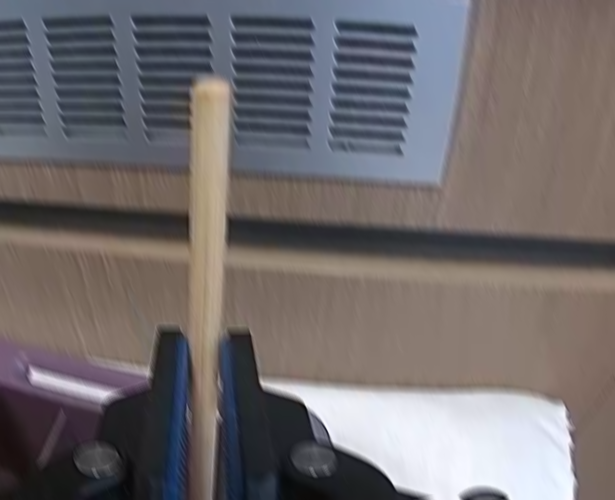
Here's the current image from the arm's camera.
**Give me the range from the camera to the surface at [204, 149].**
~10.4 centimeters.

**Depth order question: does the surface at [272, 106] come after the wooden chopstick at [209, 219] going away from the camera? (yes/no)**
Yes.

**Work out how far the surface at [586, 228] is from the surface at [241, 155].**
~16.4 centimeters.

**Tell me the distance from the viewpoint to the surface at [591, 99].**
~20.7 centimeters.

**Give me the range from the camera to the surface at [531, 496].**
~26.4 centimeters.

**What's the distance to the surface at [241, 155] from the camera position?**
~23.0 centimeters.

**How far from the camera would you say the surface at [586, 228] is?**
~24.8 centimeters.

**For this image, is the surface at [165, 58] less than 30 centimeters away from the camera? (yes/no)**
Yes.

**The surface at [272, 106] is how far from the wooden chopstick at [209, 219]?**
~11.6 centimeters.

